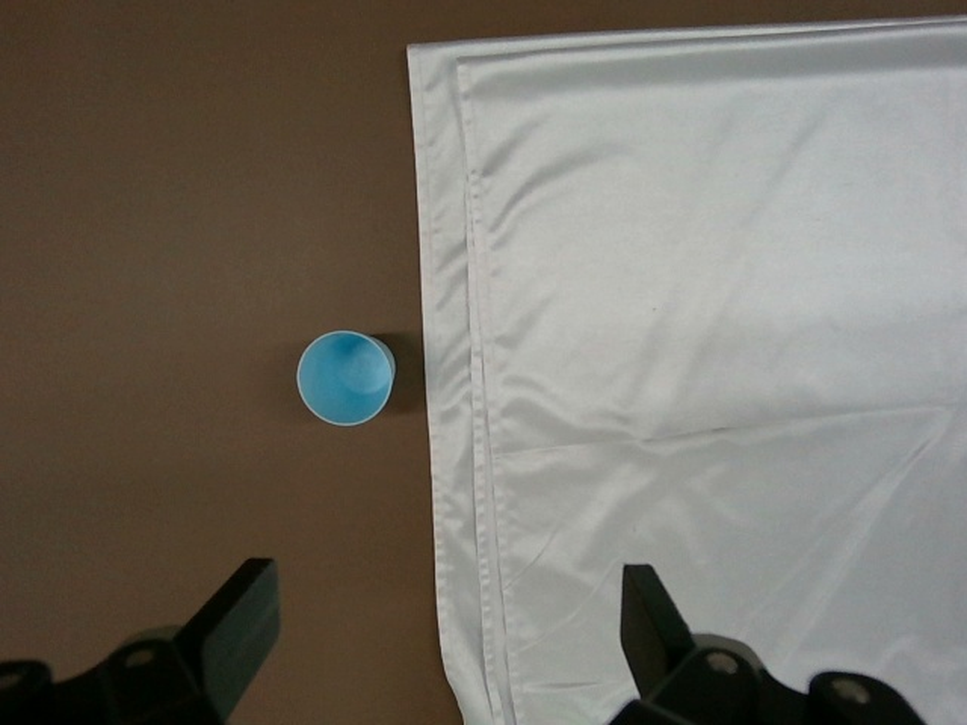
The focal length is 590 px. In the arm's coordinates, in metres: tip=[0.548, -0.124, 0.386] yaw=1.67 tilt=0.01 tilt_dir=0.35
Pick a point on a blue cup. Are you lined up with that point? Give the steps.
Blue cup: pixel (348, 369)
Spot straight below the gripper: (477, 395)
Gap right in the image ≈ -0.121 m
Gap up in the image ≈ 0.027 m
Image right, in the arm's axes = (cos(yaw), sin(yaw)) = (cos(1.67), sin(1.67)) = (-0.099, 0.995)
Image up, in the arm's axes = (-sin(yaw), cos(yaw)) = (-0.995, -0.099)
Move = gap right · image right + gap up · image up = -0.121 · (-0.099, 0.995) + 0.027 · (-0.995, -0.099) = (-0.015, -0.123) m
Goal = tip + move = (0.548, -0.124) + (-0.015, -0.123) = (0.533, -0.247) m
Length of the move = √((-0.015)² + (-0.123)²) = 0.124 m
Lined up (within 0.02 m)? 0.124 ≥ 0.02, so no
